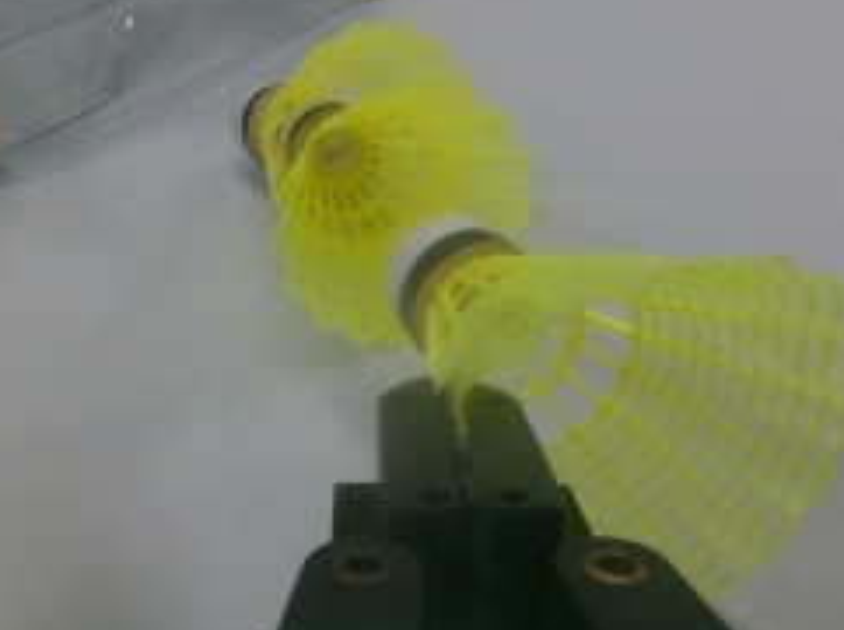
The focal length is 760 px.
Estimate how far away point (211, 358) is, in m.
0.20
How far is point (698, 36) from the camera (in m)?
0.27
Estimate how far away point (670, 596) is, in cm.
6.8
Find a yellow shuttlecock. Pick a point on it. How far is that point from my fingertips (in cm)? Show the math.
Where the fingertips would meet: at (433, 452), depth ≈ 11.2 cm
Yellow shuttlecock: at (677, 362), depth ≈ 15.4 cm
Forward = object depth − fingertip depth = 15.4 − 11.2 = 4.2 cm
Right of the fingertips ≈ 5.3 cm
Down from the fingertips ≈ -1.5 cm
Straight-line distance = √(forward² + right² + down²) = √(4.2² + 5.3² + (-1.5)²) = 6.9 cm
